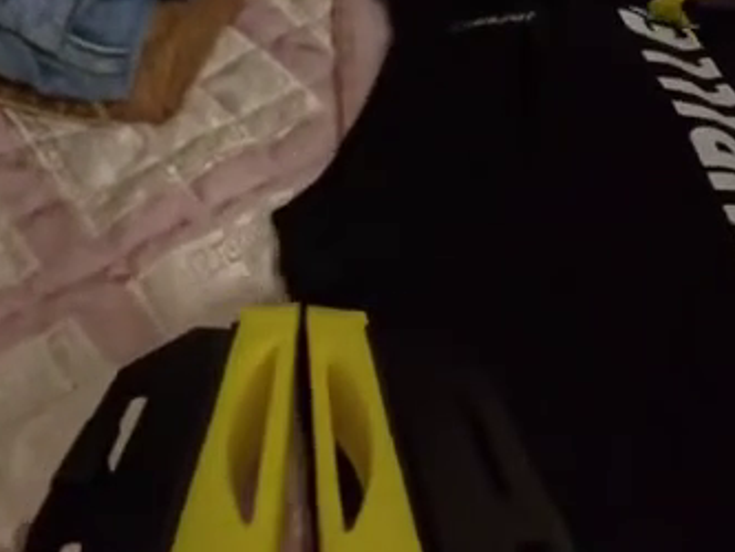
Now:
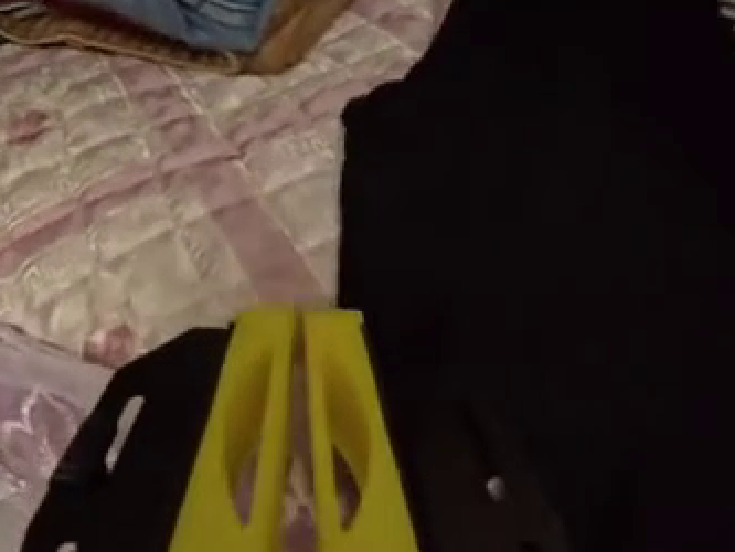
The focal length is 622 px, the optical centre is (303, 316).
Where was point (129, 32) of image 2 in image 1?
out of view
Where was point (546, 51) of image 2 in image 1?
[479, 117]
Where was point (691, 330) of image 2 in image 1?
[646, 484]
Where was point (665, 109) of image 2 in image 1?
[607, 199]
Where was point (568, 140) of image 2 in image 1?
[517, 251]
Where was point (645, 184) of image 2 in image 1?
[597, 308]
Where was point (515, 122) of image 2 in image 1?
[459, 228]
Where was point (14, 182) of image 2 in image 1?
out of view
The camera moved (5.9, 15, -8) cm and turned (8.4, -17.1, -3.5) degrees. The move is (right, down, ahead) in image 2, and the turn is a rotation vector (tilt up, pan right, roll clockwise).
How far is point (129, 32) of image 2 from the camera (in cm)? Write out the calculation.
Same point in image 1: out of view, so can't triangulate
Estimated depth ≈ 58.8 cm
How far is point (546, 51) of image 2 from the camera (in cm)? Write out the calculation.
Same point in image 1: (479, 117)
Lens distortion: too large to triangulate
Estimated depth ≈ 47.9 cm
